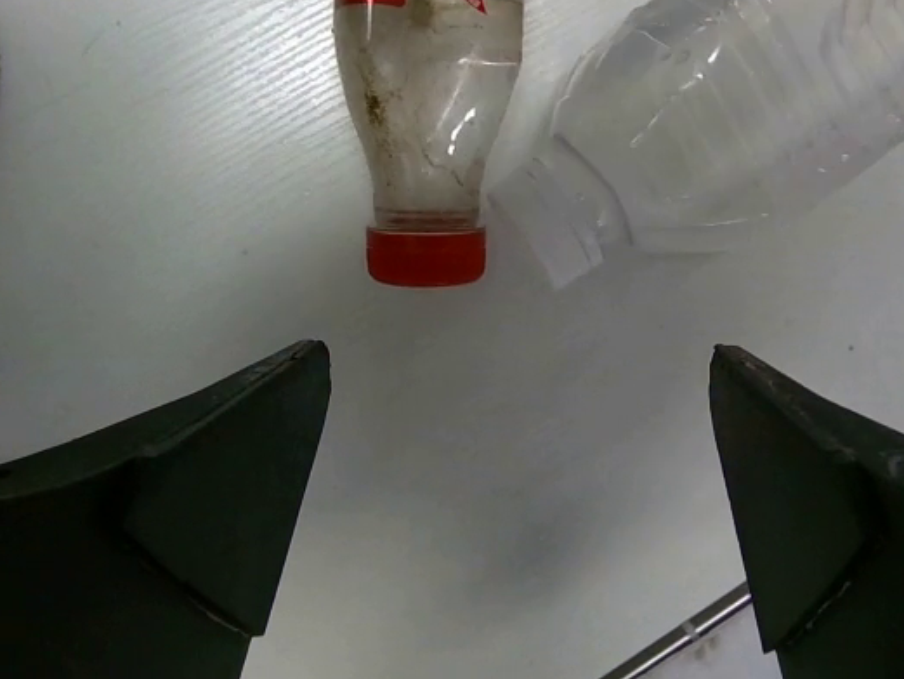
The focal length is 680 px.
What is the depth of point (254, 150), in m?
0.237
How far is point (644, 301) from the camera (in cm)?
27.2
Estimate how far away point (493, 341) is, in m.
0.262
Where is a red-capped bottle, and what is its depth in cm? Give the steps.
Location: (434, 52)
Edges: (340, 72), (517, 72)
Apparent size = 517 - 340 = 177 px
Actual size: about 5.6 cm
Distance from the camera = focal length * actual size / apparent size = 680 * 5.6 / 177 = 21.5 cm
